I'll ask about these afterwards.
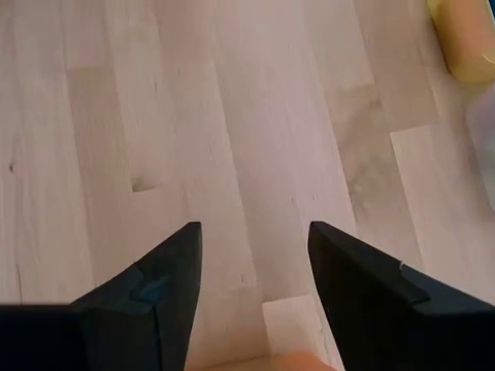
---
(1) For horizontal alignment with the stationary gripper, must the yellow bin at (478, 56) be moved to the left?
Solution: yep
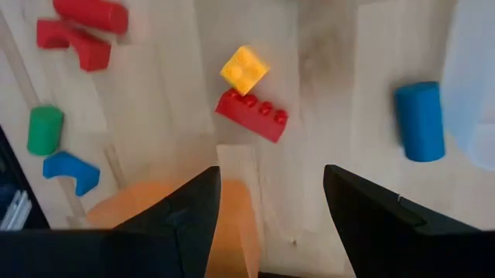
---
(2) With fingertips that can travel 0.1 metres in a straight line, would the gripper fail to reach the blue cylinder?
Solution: yep
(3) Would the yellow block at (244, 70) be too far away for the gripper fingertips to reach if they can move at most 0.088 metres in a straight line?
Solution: yep
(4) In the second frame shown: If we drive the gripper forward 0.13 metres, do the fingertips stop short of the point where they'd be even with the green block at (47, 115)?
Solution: yep
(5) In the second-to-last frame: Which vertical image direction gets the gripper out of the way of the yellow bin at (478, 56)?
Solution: down
